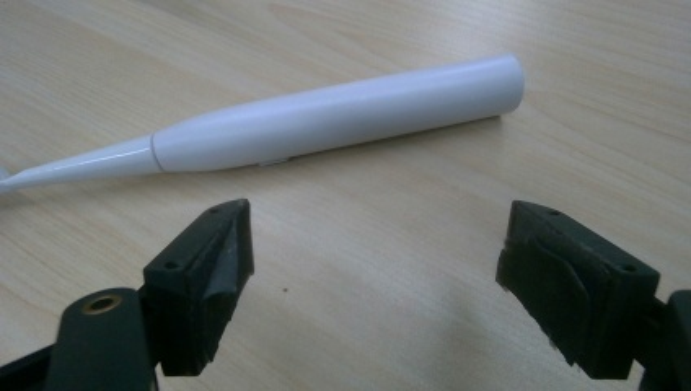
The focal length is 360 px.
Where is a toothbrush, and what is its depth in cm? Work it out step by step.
Pixel: (326, 118)
Endpoints: (255, 101), (268, 163)
Span in the image = sqrt((268 - 255)^2 + (163 - 101)^2) = 63 px
Real span ≈ 2.6 cm
Depth = focal length * real span / span in the image = 360 * 2.6 / 63 = 14.9 cm
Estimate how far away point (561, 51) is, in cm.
18.4
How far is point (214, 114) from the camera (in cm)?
14.1
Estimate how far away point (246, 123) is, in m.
0.139
